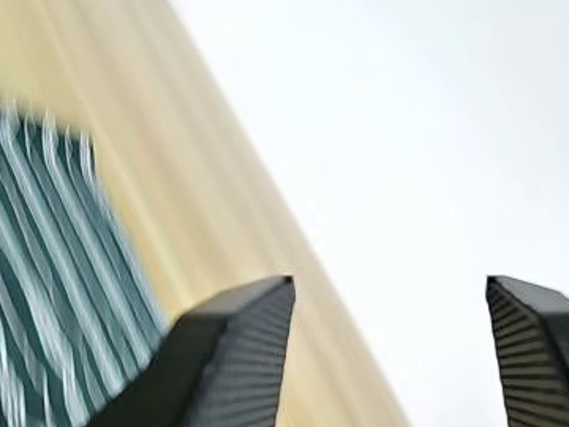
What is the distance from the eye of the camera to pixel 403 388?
1.952 feet

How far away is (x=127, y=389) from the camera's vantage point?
64 mm

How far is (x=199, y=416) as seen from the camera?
0.060 m

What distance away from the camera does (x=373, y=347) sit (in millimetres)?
616

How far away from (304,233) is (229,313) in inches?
23.12

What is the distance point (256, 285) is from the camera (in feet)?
0.305

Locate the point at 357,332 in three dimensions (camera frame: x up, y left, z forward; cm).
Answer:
(-16.0, -9.8, 62.5)

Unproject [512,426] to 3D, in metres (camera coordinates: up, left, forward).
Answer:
(-0.037, -0.040, 0.077)

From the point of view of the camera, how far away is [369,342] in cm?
61.9

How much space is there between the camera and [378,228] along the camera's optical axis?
2.077ft

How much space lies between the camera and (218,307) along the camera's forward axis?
0.077 metres

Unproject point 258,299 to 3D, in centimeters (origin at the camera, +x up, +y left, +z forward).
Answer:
(-1.4, 0.4, 8.0)

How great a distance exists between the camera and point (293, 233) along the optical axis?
654 millimetres
